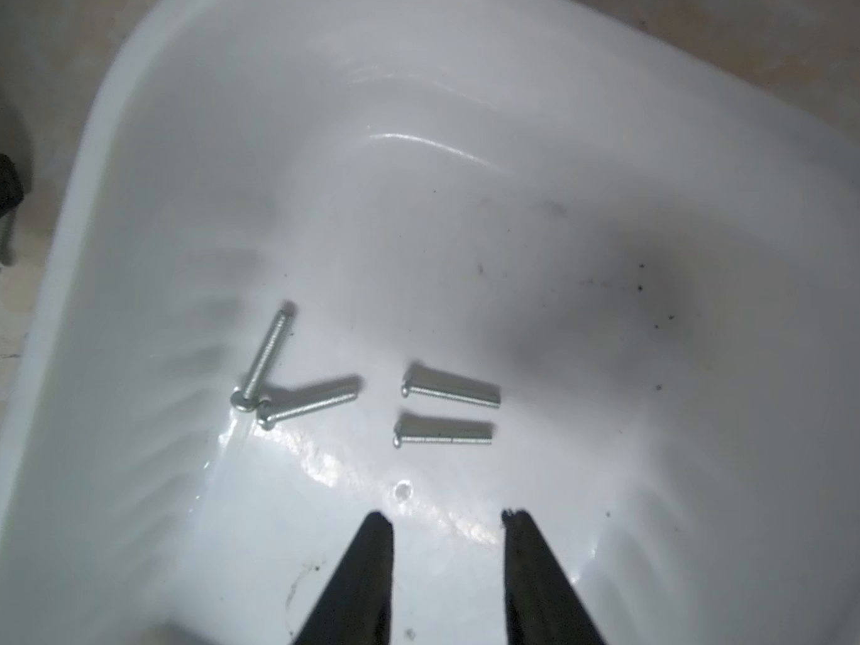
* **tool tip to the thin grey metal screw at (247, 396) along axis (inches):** 2.1
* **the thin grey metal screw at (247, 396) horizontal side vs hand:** left
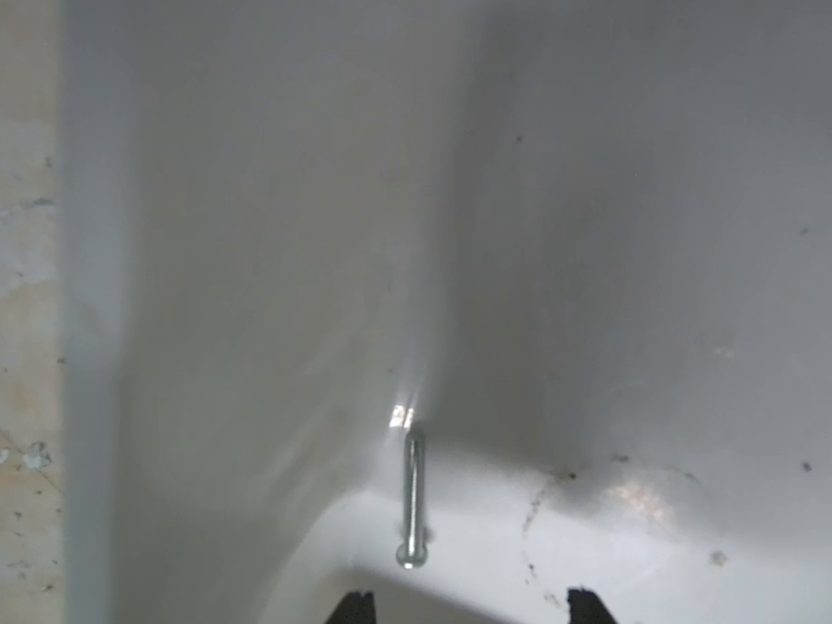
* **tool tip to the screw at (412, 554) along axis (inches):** 0.9
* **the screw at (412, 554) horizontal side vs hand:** left
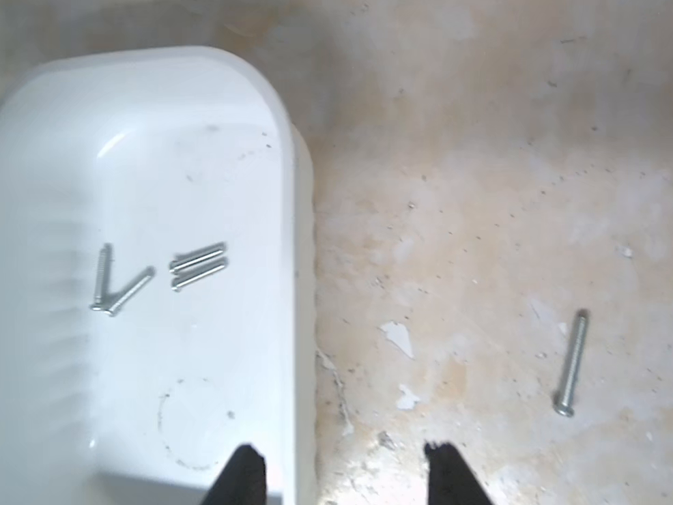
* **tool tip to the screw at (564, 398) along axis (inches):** 3.6
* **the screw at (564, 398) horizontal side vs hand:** right
